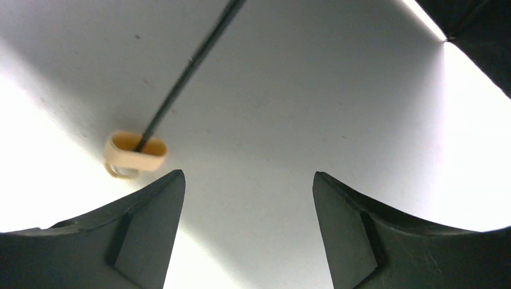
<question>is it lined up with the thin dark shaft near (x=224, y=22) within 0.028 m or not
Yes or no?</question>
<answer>no</answer>
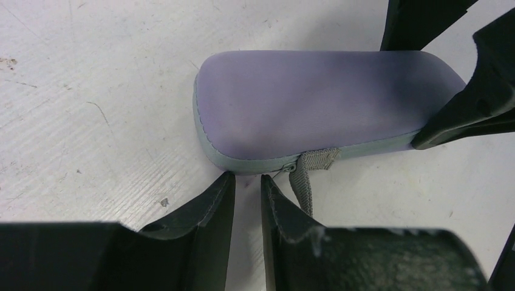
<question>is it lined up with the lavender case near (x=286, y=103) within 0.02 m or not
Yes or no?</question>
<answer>no</answer>
